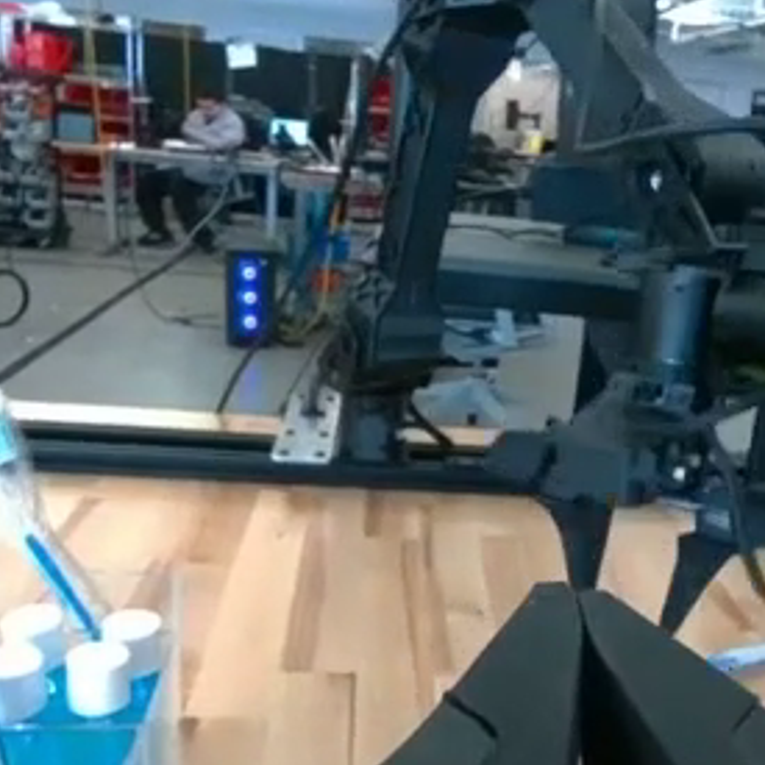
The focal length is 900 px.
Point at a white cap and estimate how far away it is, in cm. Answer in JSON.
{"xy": [98, 663], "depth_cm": 34.5}
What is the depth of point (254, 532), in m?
0.696
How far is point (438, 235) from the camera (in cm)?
67.8
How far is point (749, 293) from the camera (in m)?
0.441
